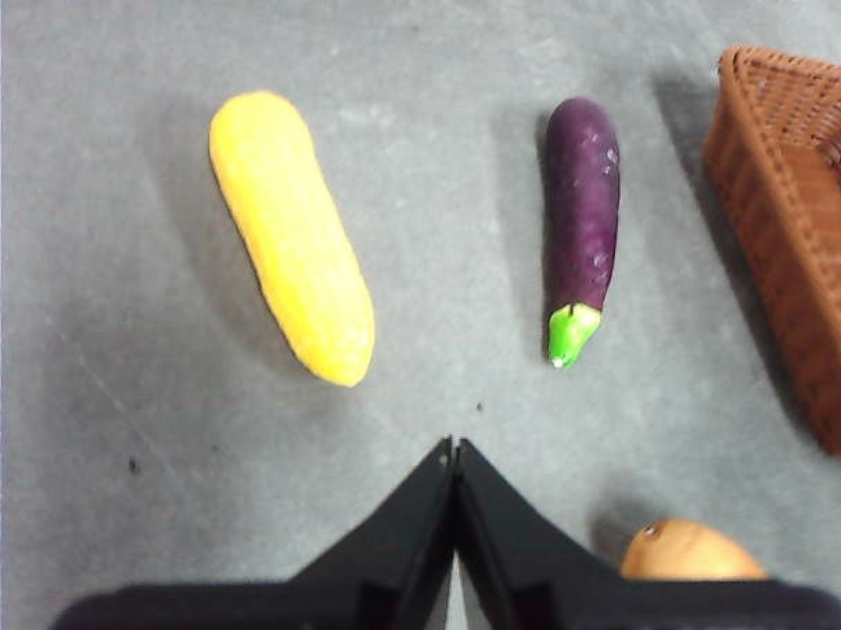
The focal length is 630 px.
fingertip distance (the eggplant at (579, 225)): 227 millimeters
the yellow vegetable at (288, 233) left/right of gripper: Left
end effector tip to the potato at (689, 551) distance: 165 millimeters
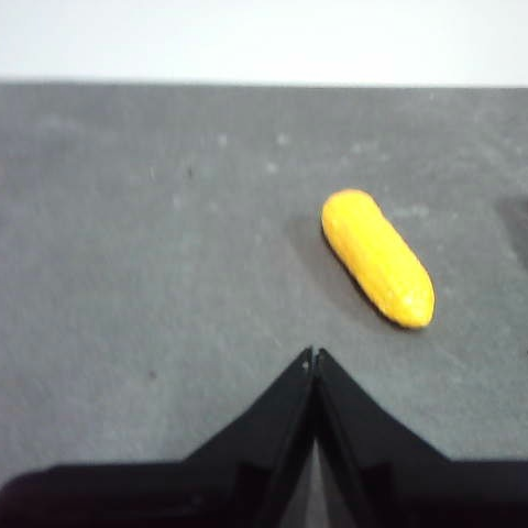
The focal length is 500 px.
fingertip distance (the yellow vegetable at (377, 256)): 191 millimeters
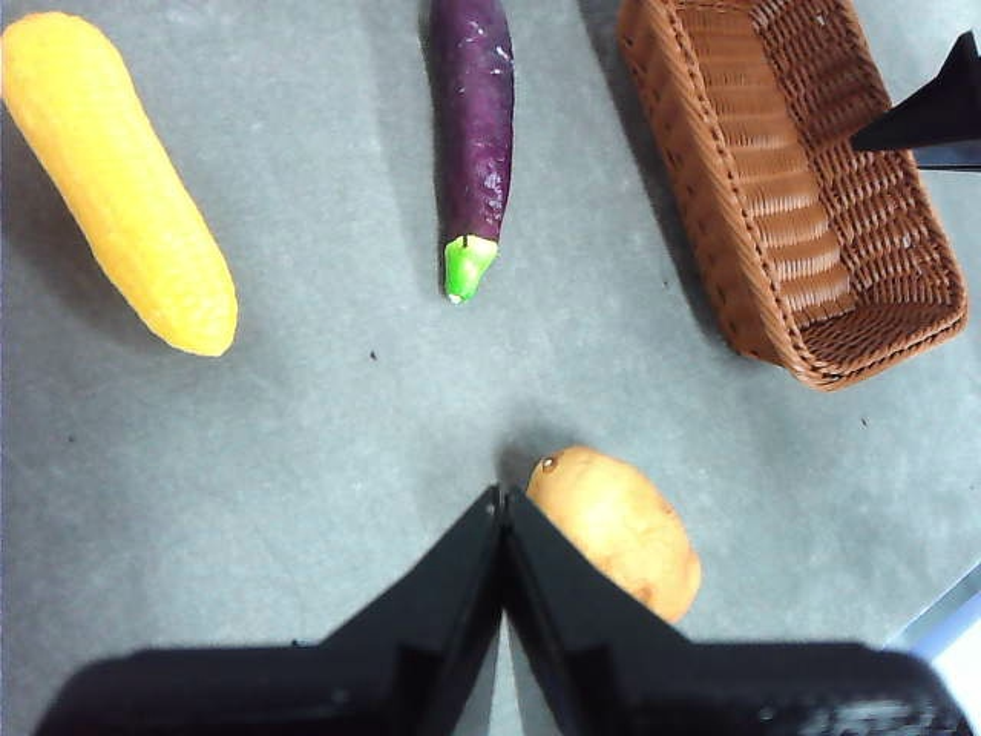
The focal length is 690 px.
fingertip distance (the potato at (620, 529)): 167 millimeters
